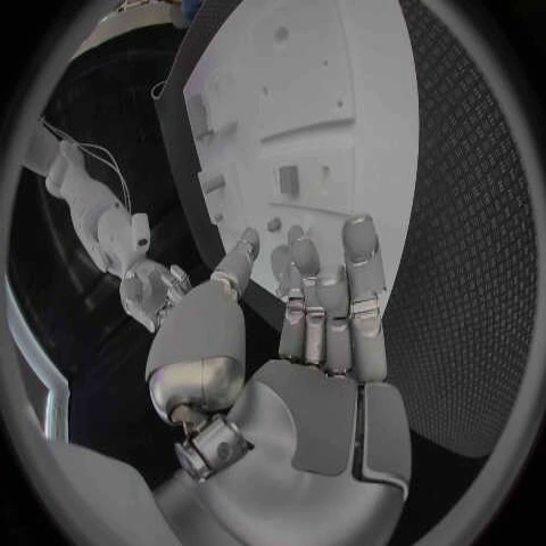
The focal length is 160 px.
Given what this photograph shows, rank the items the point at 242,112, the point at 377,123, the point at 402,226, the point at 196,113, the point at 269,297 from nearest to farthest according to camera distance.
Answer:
the point at 377,123, the point at 402,226, the point at 242,112, the point at 196,113, the point at 269,297

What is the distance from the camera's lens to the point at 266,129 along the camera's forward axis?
0.141 m

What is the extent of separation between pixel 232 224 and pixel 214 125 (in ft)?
0.511

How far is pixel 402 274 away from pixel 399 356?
106 millimetres

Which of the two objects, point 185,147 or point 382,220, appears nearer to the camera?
point 382,220

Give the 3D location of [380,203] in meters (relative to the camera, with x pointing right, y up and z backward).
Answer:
(0.088, 0.048, -0.108)

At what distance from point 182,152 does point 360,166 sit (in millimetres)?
484

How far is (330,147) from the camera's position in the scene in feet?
0.360

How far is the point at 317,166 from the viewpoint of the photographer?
126 mm

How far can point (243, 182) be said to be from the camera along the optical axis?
0.219 m

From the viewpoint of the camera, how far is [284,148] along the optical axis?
0.482 ft

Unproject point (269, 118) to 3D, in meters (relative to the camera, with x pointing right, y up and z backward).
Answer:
(-0.007, 0.131, -0.132)

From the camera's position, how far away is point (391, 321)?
150 millimetres

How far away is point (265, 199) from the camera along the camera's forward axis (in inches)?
7.92

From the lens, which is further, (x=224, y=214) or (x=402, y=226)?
(x=224, y=214)

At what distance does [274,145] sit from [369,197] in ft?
0.363

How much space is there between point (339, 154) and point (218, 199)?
24.6cm

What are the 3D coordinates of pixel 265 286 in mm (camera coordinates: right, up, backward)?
(-21, -21, -330)

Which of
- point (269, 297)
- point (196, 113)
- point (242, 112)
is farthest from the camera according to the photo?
point (269, 297)

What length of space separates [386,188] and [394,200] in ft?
0.034

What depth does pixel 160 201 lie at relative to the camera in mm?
630

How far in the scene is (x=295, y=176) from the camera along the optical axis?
0.479 ft

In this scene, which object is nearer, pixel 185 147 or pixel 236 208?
pixel 236 208
